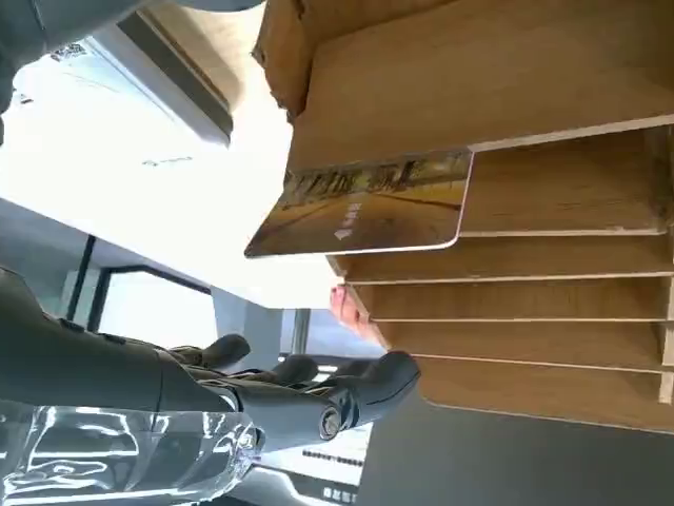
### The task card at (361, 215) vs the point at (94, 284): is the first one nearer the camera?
Yes.

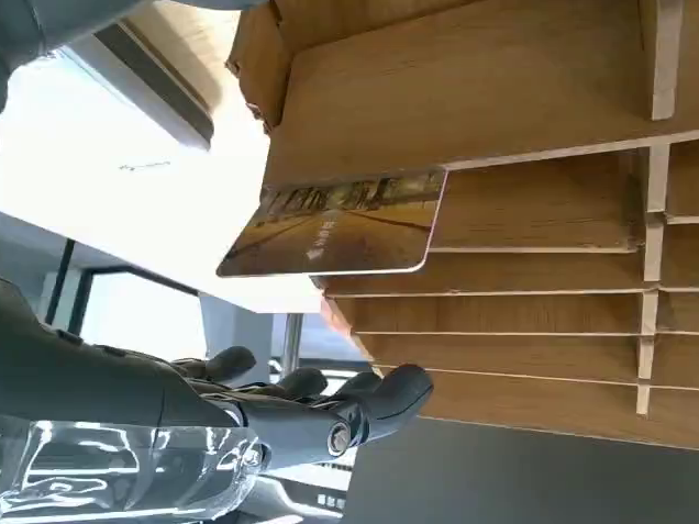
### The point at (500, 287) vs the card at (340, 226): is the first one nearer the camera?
No.

